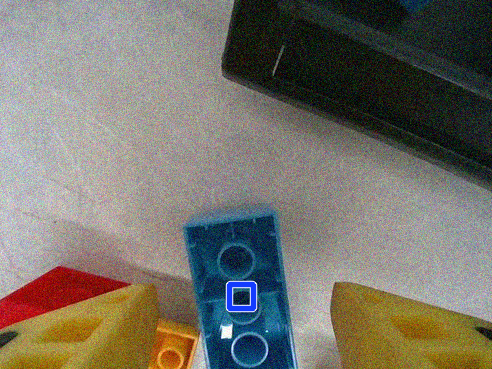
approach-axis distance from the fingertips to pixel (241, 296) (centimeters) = 1.1
